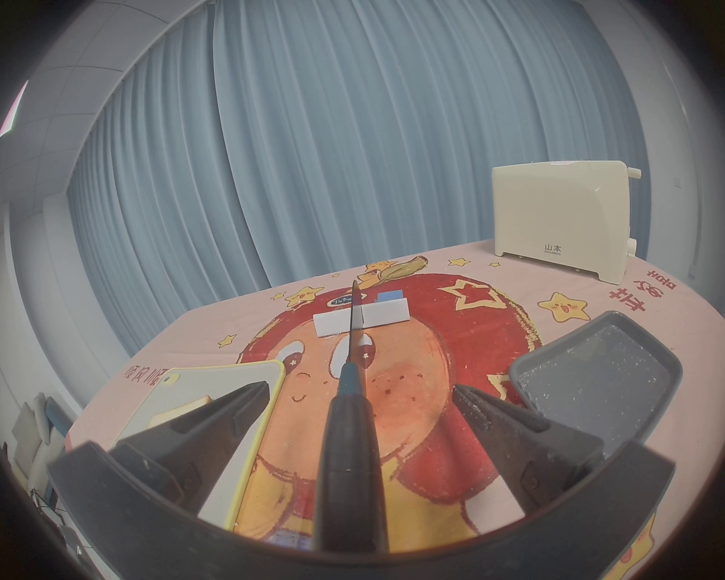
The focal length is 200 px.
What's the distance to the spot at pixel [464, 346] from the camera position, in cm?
16.3
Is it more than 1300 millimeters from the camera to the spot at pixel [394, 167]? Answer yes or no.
no
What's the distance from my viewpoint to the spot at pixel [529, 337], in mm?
144
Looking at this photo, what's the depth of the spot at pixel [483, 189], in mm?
800
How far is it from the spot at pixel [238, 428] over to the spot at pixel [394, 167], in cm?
94.0
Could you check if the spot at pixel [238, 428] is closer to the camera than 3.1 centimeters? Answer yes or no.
no
